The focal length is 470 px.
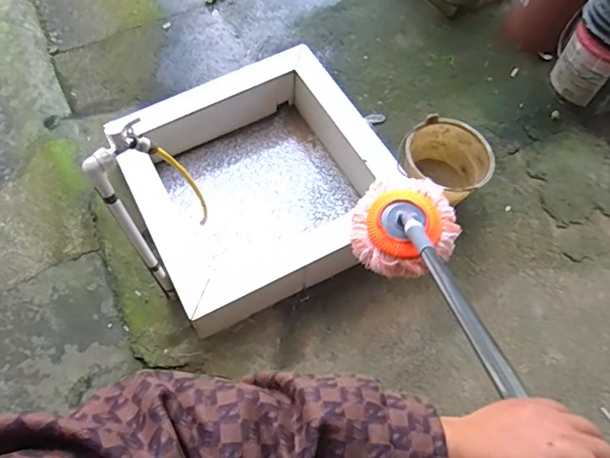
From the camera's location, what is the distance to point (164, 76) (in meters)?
1.924

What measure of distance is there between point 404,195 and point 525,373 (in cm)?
67.5

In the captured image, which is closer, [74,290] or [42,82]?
[74,290]

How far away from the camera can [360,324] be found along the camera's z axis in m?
1.423

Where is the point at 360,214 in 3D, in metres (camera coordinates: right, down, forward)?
(0.125, -0.031, 1.109)

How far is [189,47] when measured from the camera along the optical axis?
1.985 meters

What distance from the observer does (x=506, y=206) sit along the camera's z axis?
1.645 metres

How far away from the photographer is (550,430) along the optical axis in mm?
314

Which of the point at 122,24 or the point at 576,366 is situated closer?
the point at 576,366

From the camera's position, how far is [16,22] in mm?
1964

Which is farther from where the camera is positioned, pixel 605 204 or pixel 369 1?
pixel 369 1

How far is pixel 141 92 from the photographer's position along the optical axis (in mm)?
1887

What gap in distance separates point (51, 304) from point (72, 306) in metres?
0.064

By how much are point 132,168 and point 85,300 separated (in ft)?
1.435

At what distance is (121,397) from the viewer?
0.932 ft

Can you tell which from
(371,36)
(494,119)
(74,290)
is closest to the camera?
(74,290)

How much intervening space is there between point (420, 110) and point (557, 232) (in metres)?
0.657

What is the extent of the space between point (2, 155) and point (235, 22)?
3.602 feet

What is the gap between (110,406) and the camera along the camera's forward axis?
0.906 feet

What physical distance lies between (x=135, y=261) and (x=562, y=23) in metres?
1.795

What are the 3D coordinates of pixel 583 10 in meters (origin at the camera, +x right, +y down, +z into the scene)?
(0.955, -0.750, 1.734)

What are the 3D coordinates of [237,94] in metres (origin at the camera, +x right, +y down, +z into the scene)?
(-0.232, -0.446, 1.589)

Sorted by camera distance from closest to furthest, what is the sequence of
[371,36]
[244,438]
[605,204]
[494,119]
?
1. [244,438]
2. [605,204]
3. [494,119]
4. [371,36]
